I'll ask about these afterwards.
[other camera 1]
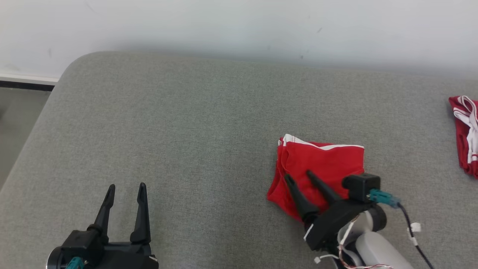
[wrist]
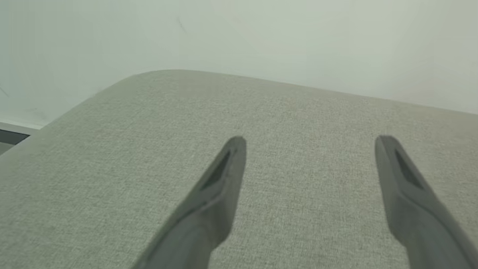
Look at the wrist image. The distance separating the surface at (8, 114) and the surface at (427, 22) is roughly 37.7 inches.
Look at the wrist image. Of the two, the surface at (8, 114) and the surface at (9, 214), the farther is the surface at (8, 114).
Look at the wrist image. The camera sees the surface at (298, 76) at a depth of 24.4 inches.
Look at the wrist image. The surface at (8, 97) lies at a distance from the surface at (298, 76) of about 27.0 inches.
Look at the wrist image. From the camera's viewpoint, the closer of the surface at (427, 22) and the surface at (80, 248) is the surface at (80, 248).
